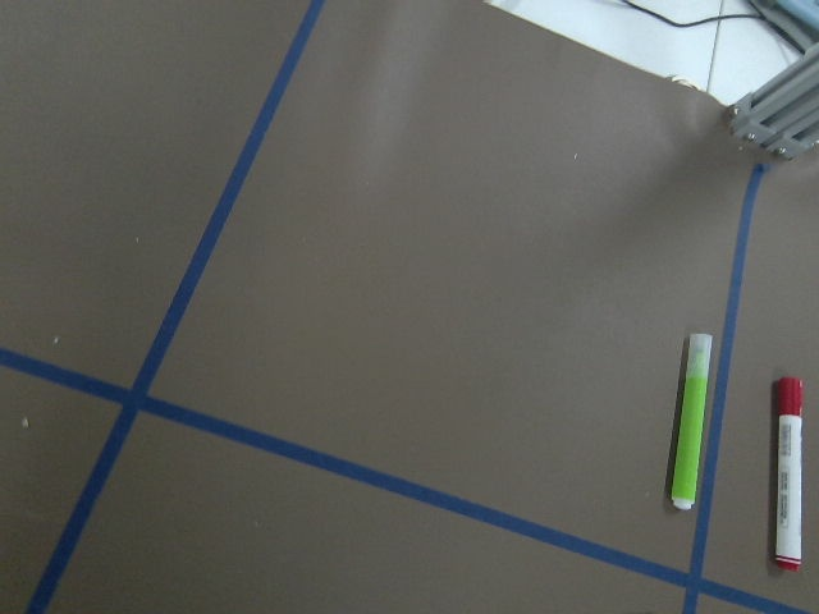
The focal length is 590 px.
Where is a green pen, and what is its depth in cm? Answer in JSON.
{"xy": [686, 466], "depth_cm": 43.5}
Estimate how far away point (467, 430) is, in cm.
41.5
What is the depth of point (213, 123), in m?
0.427
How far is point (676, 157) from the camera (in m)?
0.507
